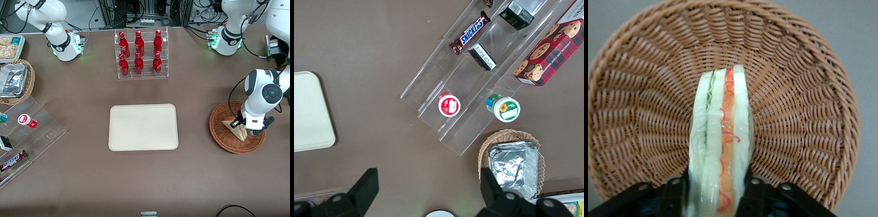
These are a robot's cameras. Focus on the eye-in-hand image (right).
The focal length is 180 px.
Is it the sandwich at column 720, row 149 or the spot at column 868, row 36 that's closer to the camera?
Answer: The sandwich at column 720, row 149.
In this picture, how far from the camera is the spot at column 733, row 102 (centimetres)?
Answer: Approximately 15.3 centimetres.
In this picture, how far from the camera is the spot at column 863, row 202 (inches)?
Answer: Approximately 9.6 inches.
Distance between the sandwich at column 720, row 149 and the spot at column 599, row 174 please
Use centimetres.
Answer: Approximately 15.9 centimetres.
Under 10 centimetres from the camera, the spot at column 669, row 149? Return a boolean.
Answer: False
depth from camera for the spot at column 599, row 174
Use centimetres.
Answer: Approximately 19.6 centimetres.
